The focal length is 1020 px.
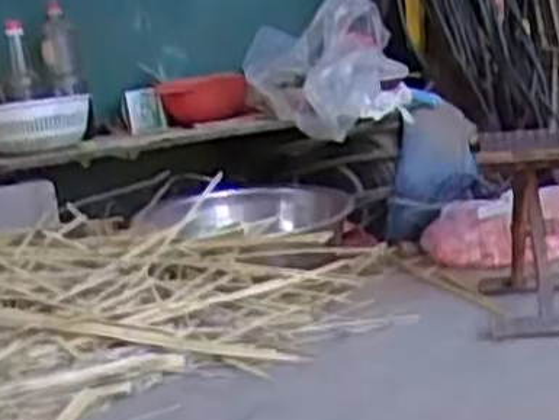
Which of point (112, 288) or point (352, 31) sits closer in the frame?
point (112, 288)

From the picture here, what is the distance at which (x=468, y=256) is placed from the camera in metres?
1.657

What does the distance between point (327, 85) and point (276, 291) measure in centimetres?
38.6

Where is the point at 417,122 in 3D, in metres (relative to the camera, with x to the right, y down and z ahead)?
(0.233, -0.148, 1.722)

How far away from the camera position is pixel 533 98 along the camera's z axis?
1770 millimetres

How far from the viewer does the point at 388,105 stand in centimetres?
167.6

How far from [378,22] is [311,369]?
680 millimetres

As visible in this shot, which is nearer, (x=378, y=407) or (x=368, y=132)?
(x=378, y=407)

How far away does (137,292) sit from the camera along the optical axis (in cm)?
143.0

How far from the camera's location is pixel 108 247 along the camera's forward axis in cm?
151.8

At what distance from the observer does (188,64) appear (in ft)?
6.676

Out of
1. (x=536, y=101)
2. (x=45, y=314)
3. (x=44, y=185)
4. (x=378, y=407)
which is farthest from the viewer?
(x=536, y=101)

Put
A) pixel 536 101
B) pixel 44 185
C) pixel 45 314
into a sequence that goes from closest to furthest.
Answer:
pixel 45 314 < pixel 44 185 < pixel 536 101

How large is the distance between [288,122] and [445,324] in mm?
498

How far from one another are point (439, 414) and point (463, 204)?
663mm

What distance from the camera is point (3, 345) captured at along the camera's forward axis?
131.1 centimetres

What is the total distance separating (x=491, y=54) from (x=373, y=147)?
0.892 feet

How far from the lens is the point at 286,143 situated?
1762mm

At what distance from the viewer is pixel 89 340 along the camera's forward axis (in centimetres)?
132.5

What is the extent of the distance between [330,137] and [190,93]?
272 mm

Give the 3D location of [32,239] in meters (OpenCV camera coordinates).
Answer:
(-0.368, 0.044, 1.570)

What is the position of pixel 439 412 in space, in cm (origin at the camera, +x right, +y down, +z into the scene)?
(18.2, 23.0, 115.0)

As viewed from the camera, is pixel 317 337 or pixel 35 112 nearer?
pixel 317 337
